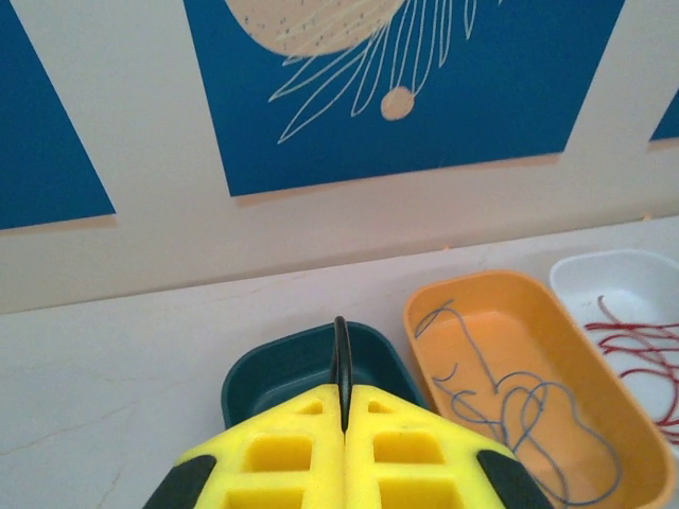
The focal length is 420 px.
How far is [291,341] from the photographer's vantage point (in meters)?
0.407

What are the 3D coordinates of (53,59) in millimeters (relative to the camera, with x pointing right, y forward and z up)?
(-236, 340, 160)

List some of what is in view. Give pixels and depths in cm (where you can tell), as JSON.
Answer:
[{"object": "white tray", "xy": [605, 265], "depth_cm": 49.6}, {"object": "black strand", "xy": [341, 355]}, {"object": "teal tray", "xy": [276, 371], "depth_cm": 42.0}]

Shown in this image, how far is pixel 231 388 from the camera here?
0.373 meters

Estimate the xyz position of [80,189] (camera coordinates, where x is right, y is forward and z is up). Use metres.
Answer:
(-0.266, 0.422, 0.066)

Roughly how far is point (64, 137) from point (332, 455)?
43.3cm

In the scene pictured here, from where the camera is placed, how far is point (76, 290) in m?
0.511

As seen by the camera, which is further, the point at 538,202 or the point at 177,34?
the point at 538,202

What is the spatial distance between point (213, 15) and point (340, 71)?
0.395 ft

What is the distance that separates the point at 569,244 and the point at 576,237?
23 mm

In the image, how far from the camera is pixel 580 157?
536 mm

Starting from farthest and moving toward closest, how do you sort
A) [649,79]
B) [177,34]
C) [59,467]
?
[649,79] → [59,467] → [177,34]

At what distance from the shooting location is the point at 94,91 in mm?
363

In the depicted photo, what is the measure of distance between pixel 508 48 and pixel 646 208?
0.396m

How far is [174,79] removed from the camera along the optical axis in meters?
0.370

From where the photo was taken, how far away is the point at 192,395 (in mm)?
435

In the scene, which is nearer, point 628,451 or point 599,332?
point 628,451

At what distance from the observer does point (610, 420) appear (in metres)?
0.377
